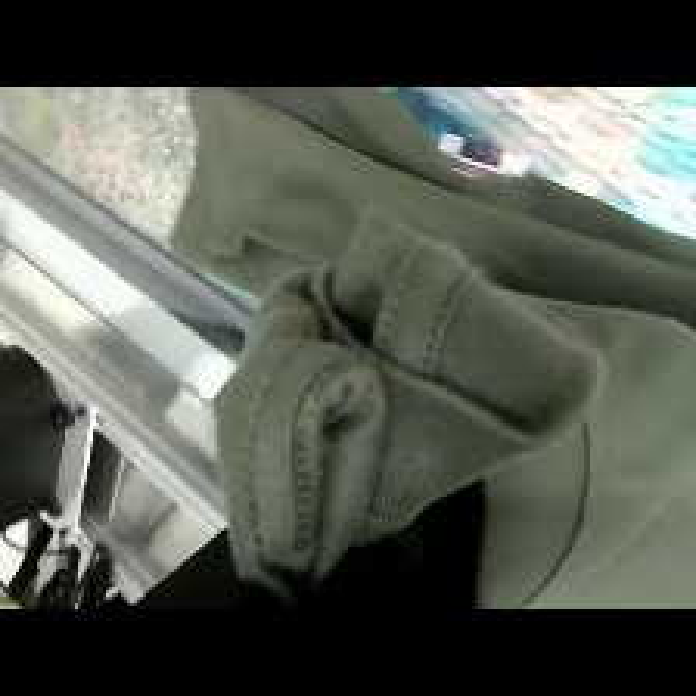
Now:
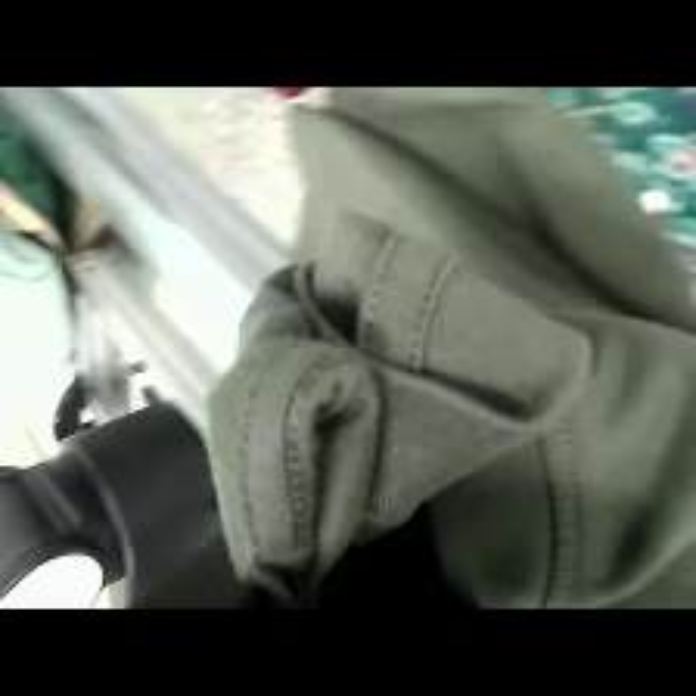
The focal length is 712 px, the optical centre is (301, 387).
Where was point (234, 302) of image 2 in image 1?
[72, 262]
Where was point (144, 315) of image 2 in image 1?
out of view
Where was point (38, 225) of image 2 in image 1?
out of view
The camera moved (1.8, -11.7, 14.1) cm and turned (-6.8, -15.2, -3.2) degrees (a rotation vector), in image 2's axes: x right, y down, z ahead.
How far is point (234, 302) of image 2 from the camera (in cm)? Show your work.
In image 1: (72, 262)
Lens distortion: small
Corrected for the turn = (72, 262) rotated by (6.8, 15.2, 3.2) degrees = (274, 173)
Parallax in y = 173 - 302 = -129 px
Pixels from centre = 173 - 387 = -214 px
Depth = (focal length * move down - pixels from centre * move ahead) / parallax = (712 * (-11.7) - (-214) * 14.1) / (-129) = (-8330.4 - (-3017.4)) / (-129) = -5313 / (-129) = 41.2 cm
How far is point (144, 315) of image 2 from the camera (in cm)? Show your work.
In image 1: out of view, so can't triangulate
Estimated depth ≈ 48.5 cm
